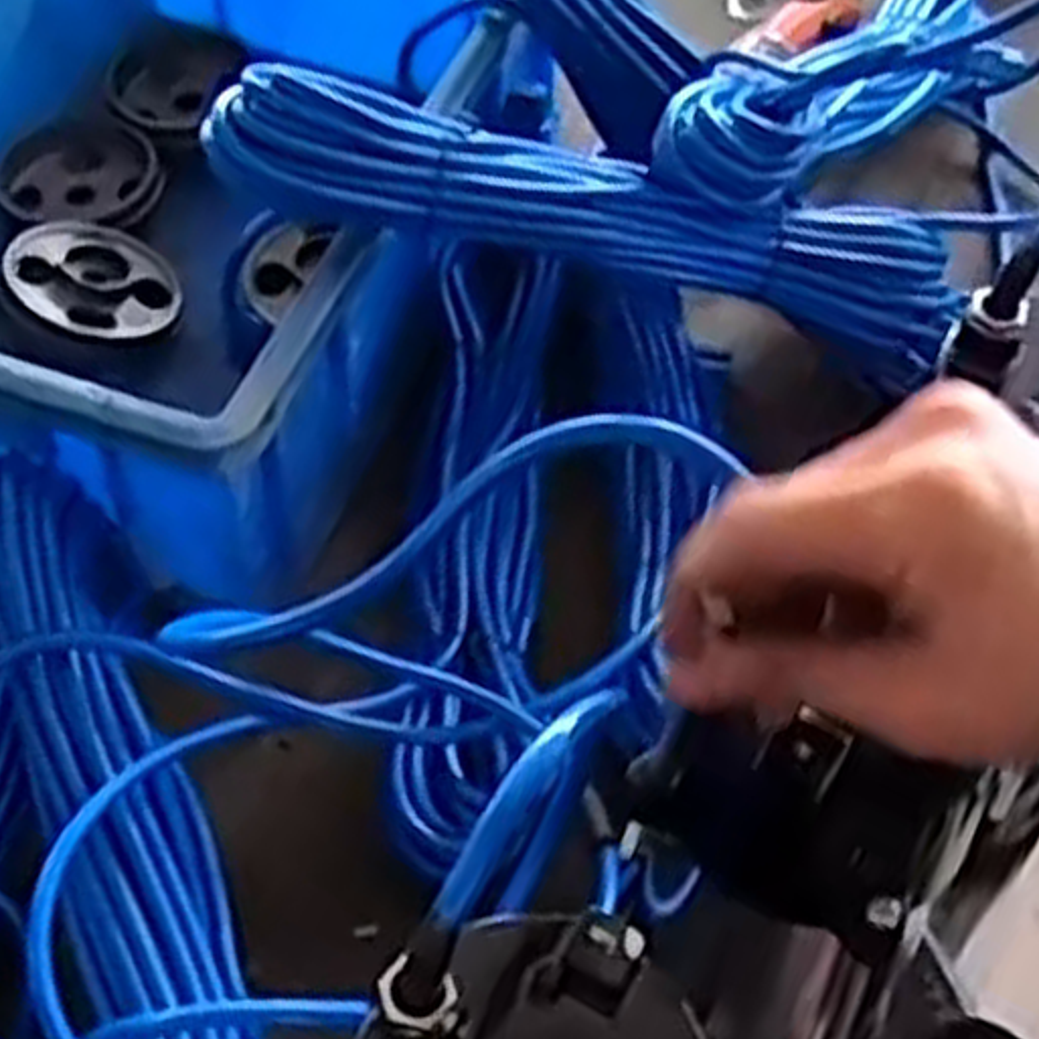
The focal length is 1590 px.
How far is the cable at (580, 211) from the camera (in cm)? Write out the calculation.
Opposite edges: (222, 97), (951, 321)
Actual size ≈ 33.7 cm
Apparent size = √((951 − 222)² + (321 − 97)²) = 763 px
Depth = focal length × actual size ÷ apparent size = 1590 × 33.7 ÷ 763 = 70.2 cm
